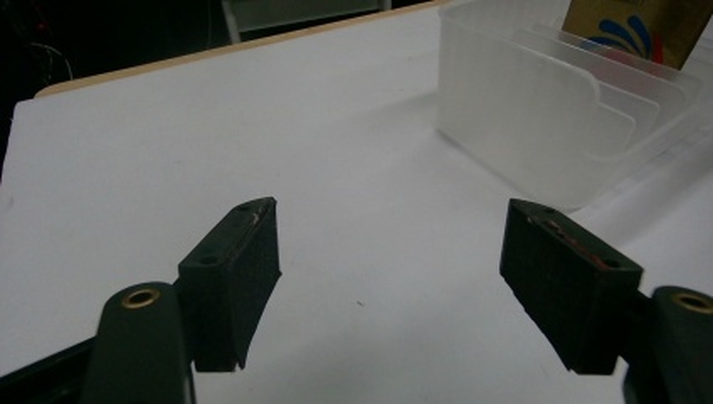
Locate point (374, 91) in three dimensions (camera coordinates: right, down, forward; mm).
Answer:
(18, -104, 347)

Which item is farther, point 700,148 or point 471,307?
point 700,148

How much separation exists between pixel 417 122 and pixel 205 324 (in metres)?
0.268

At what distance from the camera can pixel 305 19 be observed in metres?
1.709

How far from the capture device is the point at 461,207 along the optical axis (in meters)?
0.236

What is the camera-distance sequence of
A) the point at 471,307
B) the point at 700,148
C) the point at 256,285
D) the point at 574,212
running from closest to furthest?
the point at 256,285 < the point at 471,307 < the point at 574,212 < the point at 700,148

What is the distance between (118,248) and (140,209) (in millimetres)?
32

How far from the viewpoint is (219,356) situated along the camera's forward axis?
7.3 cm

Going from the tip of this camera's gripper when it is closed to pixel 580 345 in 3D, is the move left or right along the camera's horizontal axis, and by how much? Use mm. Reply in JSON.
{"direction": "right", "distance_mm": 34}

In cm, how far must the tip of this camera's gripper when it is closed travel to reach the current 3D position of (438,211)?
13.0

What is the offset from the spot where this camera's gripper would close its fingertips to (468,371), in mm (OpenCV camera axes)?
(40, 70, 51)

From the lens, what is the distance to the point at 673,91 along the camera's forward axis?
236mm

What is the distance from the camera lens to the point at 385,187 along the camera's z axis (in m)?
0.251

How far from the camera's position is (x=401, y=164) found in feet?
0.882

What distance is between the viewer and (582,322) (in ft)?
0.231

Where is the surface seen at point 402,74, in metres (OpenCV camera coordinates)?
(0.049, -0.129, 0.371)

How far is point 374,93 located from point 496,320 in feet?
0.772

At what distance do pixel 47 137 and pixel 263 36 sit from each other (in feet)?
5.085

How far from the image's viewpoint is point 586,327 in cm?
6.9

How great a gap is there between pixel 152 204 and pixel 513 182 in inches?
9.65

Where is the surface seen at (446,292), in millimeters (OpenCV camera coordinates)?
(48, 48, 193)

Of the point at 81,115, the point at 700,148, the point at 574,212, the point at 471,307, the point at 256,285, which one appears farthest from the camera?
the point at 81,115

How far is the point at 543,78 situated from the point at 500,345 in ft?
0.454

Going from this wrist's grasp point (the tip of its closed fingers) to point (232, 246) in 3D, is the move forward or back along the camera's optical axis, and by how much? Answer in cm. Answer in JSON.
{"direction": "back", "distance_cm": 3.8}

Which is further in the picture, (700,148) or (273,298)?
(700,148)

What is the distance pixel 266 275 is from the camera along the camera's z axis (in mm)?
92
